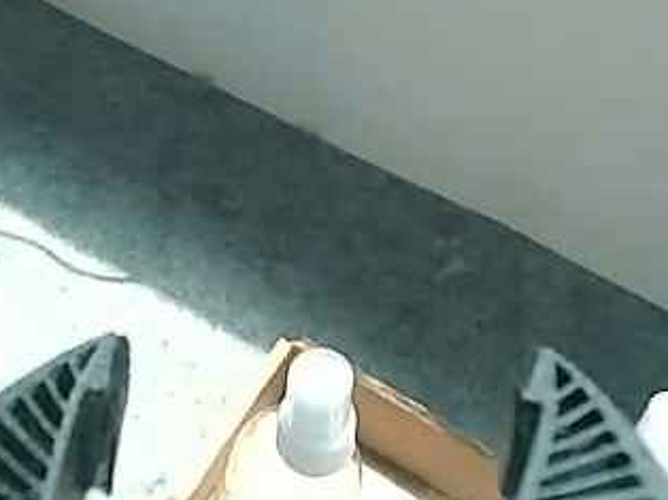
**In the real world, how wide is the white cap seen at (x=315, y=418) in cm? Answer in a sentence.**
To fit around the white cap seen at (x=315, y=418), the fingers should spread 2.0 cm.

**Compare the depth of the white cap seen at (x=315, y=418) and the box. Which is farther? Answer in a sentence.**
As for the white cap seen at (x=315, y=418) and the box, the farther away is the box.

